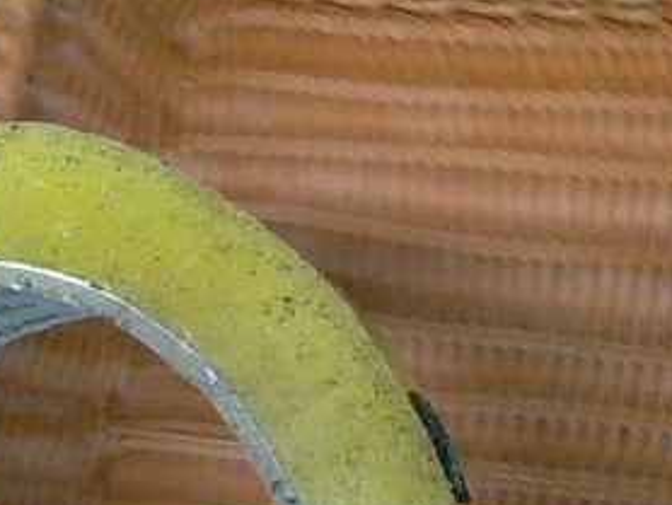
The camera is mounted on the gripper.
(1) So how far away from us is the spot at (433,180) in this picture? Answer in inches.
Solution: I'd estimate 10.8in.
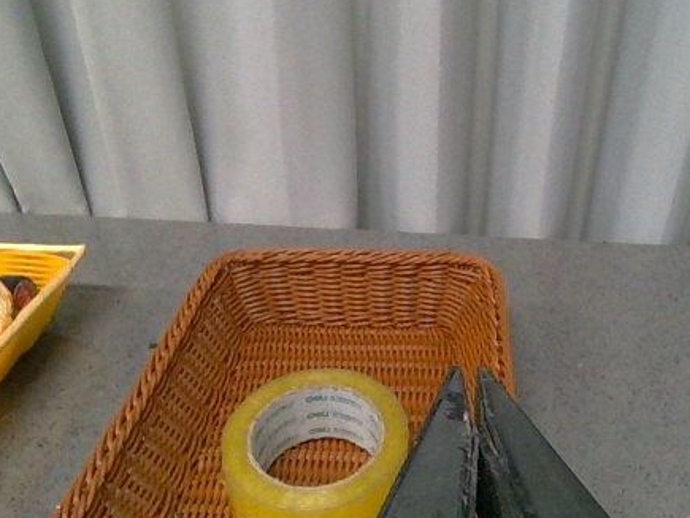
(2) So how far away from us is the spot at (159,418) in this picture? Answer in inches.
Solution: I'd estimate 16.4in.
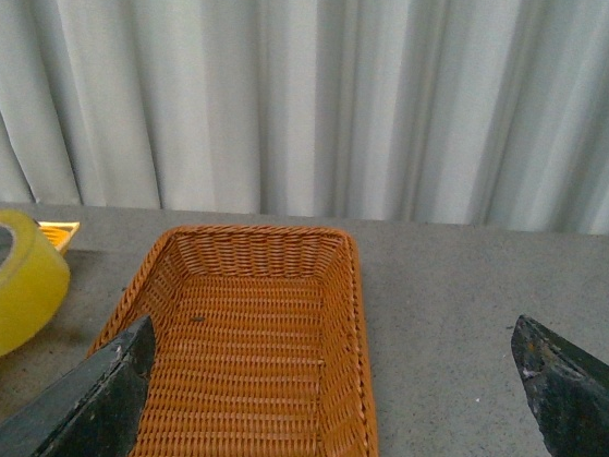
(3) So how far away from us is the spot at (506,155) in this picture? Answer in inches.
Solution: I'd estimate 27.1in.
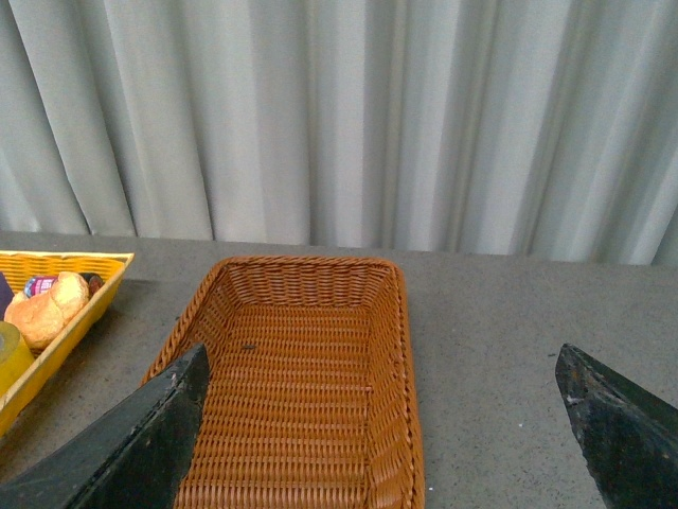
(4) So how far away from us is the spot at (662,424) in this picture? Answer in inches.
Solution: I'd estimate 2.8in.
